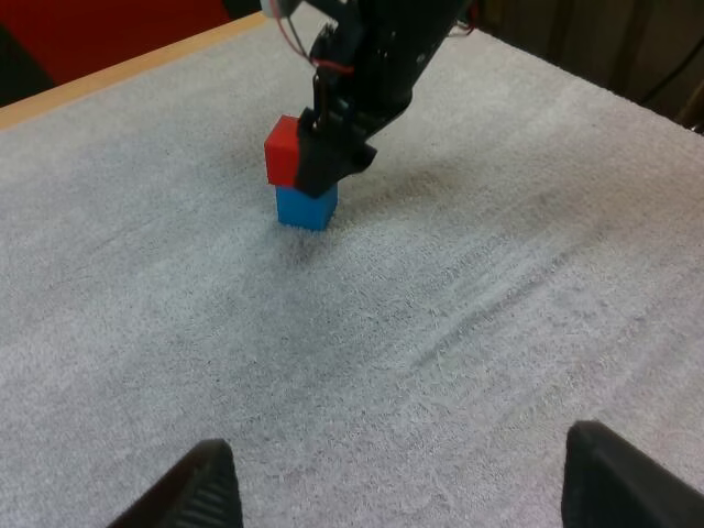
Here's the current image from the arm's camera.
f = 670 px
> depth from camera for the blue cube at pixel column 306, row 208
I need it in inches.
Approx. 20.8 in.
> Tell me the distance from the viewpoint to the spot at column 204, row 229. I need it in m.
Approx. 0.543 m.
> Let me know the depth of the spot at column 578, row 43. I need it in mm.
Approx. 1521 mm.
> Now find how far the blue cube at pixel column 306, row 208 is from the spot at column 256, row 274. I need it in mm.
Approx. 66 mm.
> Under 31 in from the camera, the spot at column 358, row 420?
Yes.
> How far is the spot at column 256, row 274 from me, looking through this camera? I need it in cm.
Approx. 51.0 cm.
